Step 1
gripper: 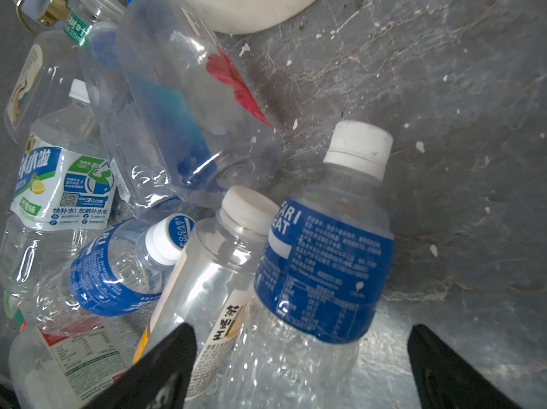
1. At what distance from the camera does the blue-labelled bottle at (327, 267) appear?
9.4cm, roughly.
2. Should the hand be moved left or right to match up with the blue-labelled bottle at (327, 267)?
I'd say right.
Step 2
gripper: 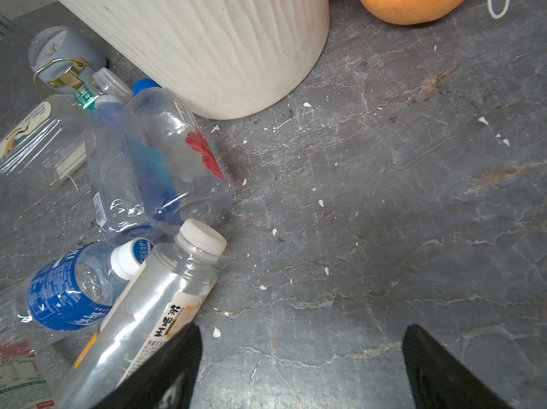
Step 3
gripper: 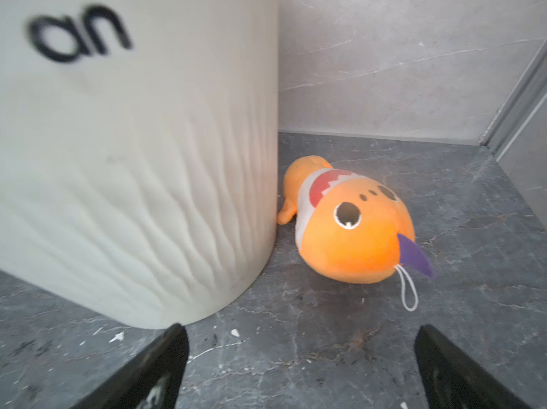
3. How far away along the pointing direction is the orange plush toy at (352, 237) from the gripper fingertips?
10.0cm along the approach axis.
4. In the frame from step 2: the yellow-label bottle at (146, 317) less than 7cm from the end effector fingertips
No
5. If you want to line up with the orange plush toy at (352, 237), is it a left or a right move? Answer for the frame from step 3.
Right, no doubt.
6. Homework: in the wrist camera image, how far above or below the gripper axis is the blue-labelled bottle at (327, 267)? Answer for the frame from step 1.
Around 2.3cm up, I think.
